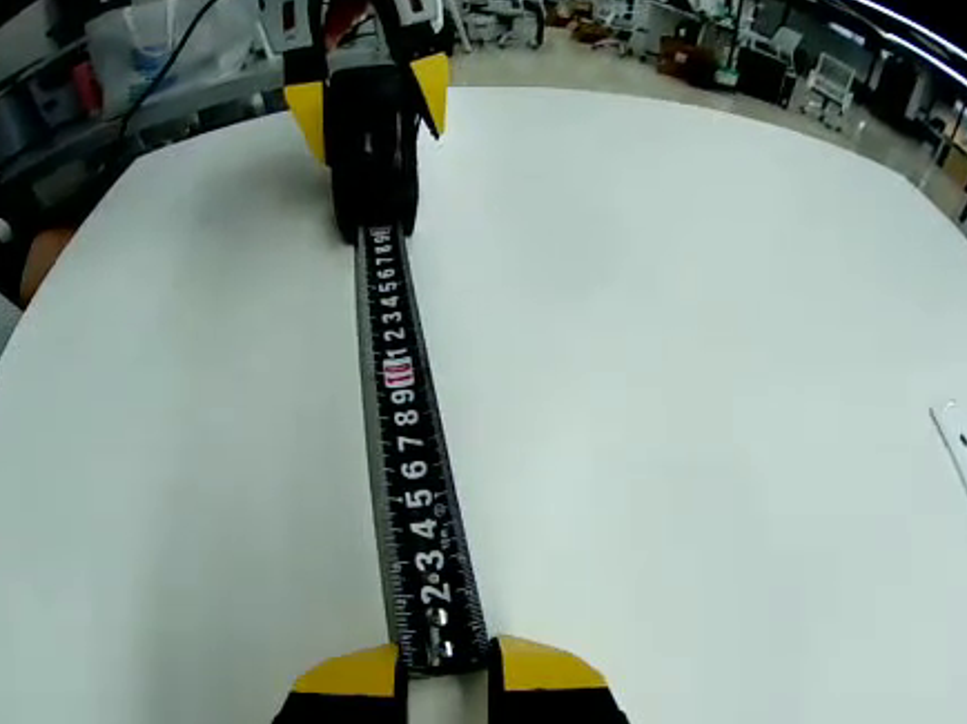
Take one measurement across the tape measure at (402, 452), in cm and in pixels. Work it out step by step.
Real span ≈ 2.4 cm
Opposite edges: (371, 459), (445, 443)
Apparent span = sqrt((445 - 371)^2 + (459 - 443)^2) = 76 px
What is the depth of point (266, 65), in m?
0.673
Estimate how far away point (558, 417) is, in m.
0.173
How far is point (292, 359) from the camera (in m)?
0.189
